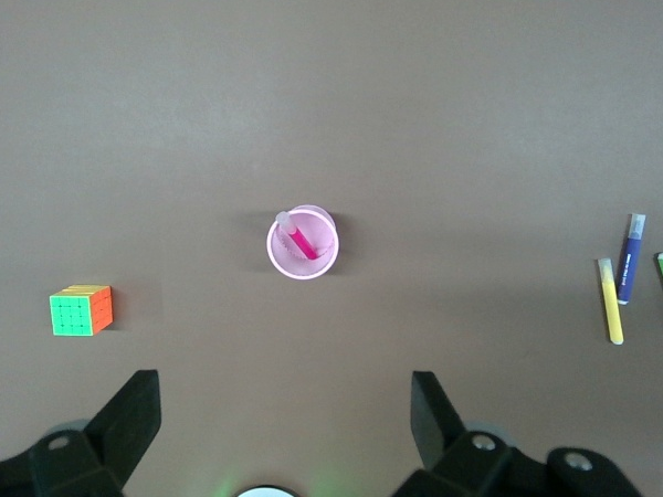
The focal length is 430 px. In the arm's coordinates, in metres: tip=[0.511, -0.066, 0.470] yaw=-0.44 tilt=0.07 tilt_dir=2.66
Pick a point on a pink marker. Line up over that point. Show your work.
Pink marker: pixel (285, 223)
Going straight down, the gripper lands at: (327, 258)
Error right in the image ≈ -0.051 m
Error up in the image ≈ 0.048 m
Image right, in the arm's axes = (cos(yaw), sin(yaw)) = (cos(-0.44), sin(-0.44)) = (0.905, -0.426)
Image up, in the arm's axes = (-sin(yaw), cos(yaw)) = (0.426, 0.905)
Move = error right × image right + error up × image up = -0.051 × (0.905, -0.426) + 0.048 × (0.426, 0.905) = (-0.026, 0.065) m
Goal = tip + move = (0.511, -0.066) + (-0.026, 0.065) = (0.485, -0.001) m
Length of the move = √((-0.026)² + 0.065²) = 0.070 m
Lined up already (within 0.02 m)? 0.070 ≥ 0.02, so no
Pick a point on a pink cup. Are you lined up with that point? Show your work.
Pink cup: pixel (291, 256)
Going straight down, the gripper lands at: (327, 258)
Error right in the image ≈ -0.053 m
Error up in the image ≈ -0.003 m
Image right, in the arm's axes = (cos(yaw), sin(yaw)) = (cos(-0.44), sin(-0.44)) = (0.905, -0.426)
Image up, in the arm's axes = (-sin(yaw), cos(yaw)) = (0.426, 0.905)
Move = error right × image right + error up × image up = -0.053 × (0.905, -0.426) + (-0.003) × (0.426, 0.905) = (-0.049, 0.020) m
Goal = tip + move = (0.511, -0.066) + (-0.049, 0.020) = (0.462, -0.046) m
Length of the move = √((-0.049)² + 0.020²) = 0.053 m
Lined up (within 0.02 m)? 0.053 ≥ 0.02, so no
